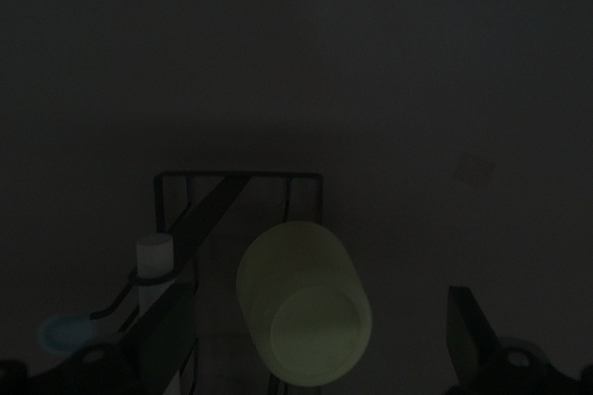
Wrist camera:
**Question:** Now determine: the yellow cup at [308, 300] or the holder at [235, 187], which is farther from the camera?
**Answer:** the holder

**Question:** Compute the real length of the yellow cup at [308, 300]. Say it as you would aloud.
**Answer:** ninety-six millimetres

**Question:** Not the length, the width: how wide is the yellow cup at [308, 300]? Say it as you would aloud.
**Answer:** sixty millimetres

